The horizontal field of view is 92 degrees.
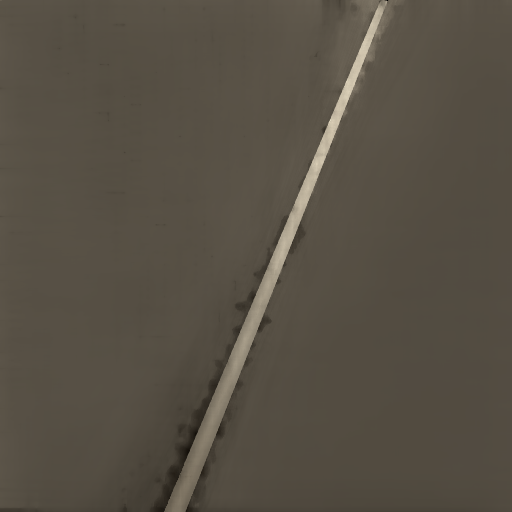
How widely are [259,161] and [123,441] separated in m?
0.267

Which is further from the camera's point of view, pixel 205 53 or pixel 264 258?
pixel 264 258

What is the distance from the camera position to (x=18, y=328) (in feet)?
0.217

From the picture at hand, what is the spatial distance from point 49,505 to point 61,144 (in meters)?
0.166

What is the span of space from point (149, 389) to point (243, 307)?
2.130 ft

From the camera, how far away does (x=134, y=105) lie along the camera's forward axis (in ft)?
0.245

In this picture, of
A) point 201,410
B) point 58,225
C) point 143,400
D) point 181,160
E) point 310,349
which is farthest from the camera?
point 201,410

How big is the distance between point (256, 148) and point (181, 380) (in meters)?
0.281

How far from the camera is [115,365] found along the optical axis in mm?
127

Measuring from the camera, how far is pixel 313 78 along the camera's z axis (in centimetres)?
38.1

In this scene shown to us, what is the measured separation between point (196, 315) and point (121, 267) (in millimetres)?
161

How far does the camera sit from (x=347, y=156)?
23.3 cm

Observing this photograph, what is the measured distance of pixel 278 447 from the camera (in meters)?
0.078

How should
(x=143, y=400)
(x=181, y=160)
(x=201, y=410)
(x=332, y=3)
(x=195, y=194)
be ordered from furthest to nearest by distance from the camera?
1. (x=201, y=410)
2. (x=332, y=3)
3. (x=143, y=400)
4. (x=195, y=194)
5. (x=181, y=160)

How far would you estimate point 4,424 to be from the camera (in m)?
0.074

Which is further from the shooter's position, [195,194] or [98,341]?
[195,194]

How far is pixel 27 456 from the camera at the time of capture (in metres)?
0.089

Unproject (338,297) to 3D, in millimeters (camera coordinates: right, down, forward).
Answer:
(27, 13, 79)

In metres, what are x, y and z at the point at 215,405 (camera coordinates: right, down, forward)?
(-0.191, 0.704, 1.157)

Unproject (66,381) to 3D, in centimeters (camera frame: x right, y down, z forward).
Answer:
(-7.3, 4.8, 9.4)

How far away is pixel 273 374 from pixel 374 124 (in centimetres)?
16.3

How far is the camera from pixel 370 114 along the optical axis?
0.187m

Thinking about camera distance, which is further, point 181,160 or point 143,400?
point 143,400
